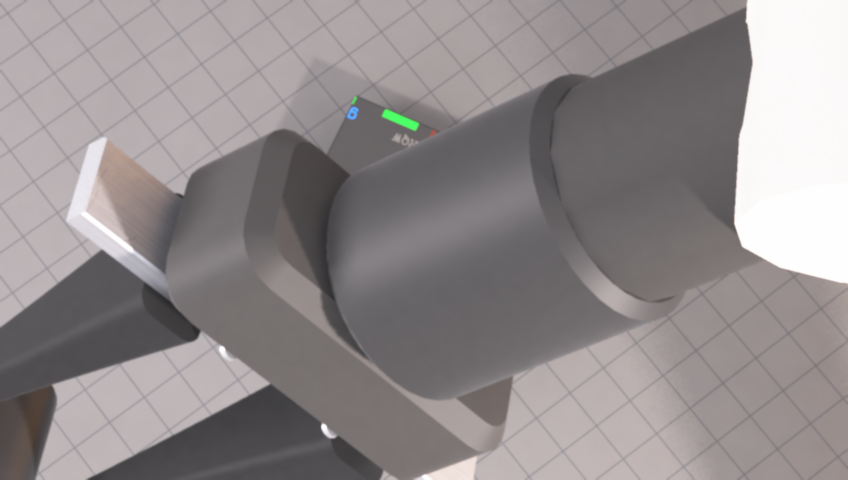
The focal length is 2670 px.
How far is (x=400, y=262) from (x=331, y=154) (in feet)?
1.659

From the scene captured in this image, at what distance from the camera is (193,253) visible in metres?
0.577

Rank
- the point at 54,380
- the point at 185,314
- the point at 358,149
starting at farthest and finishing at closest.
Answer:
the point at 358,149 > the point at 54,380 > the point at 185,314

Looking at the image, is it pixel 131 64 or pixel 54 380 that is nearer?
pixel 54 380

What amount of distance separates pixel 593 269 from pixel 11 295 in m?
0.570

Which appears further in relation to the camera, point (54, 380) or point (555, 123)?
point (54, 380)

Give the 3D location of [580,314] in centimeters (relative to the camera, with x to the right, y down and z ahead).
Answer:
(3.2, 1.5, 55.0)

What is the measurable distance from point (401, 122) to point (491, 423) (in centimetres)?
47.3

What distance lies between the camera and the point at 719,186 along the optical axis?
0.521m

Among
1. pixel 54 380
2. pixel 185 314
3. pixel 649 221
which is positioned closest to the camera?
pixel 649 221

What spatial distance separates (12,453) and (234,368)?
1.274ft

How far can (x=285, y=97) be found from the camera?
1.101 metres

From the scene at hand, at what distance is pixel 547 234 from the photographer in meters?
0.540

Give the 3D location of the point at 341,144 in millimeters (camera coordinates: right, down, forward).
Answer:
(-33, -38, 1066)

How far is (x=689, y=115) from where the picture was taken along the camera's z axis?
1.714 feet

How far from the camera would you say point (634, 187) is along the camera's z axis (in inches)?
20.89

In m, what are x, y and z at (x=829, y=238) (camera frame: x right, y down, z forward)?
(0.078, 0.000, 0.513)

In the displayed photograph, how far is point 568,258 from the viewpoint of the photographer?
540 millimetres

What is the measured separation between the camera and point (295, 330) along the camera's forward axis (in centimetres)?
57.9

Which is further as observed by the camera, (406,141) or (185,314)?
(406,141)

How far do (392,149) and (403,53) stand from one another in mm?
59

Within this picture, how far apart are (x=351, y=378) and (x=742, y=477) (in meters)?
0.486

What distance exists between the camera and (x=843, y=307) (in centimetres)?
107.2
